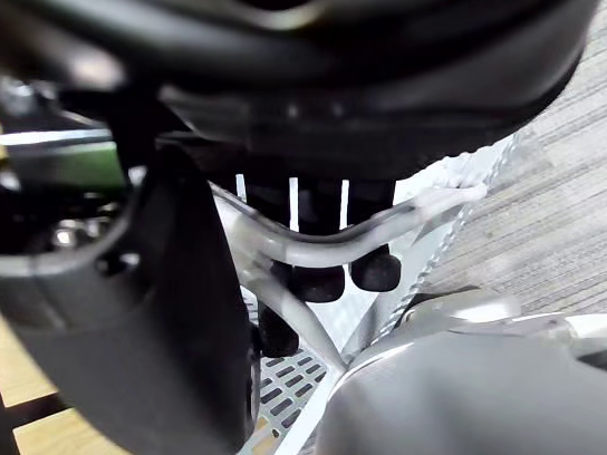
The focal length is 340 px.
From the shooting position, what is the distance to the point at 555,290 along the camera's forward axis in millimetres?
677

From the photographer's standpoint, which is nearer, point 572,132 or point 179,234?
point 179,234

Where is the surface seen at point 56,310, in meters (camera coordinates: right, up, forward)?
(-0.035, -0.012, 0.051)

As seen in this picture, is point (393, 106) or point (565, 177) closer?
point (393, 106)

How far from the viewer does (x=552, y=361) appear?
0.379 ft

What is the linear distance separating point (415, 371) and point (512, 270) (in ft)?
2.306

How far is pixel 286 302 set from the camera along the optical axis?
10.4 centimetres

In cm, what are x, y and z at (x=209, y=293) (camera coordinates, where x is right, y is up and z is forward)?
(-1.8, -1.3, 6.5)

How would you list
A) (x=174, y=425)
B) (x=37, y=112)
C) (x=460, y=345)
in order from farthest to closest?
(x=460, y=345) → (x=174, y=425) → (x=37, y=112)

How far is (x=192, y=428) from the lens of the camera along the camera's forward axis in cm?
7.7

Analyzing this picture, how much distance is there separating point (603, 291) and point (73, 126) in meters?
0.901

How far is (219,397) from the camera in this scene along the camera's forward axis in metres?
0.076

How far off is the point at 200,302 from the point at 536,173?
31.50 inches

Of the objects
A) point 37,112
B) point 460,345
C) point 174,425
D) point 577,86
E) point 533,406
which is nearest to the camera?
point 37,112

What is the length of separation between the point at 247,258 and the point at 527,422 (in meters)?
0.097

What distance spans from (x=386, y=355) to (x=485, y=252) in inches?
26.42

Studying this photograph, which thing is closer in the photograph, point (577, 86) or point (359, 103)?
point (359, 103)

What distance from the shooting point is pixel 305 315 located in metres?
0.111

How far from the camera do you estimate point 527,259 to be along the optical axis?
0.688 metres

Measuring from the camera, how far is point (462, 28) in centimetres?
4.4

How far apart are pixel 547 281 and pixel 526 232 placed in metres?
0.114

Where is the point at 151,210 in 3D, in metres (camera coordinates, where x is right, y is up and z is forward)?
(-0.023, 0.003, 0.053)

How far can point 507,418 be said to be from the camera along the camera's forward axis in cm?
10.0
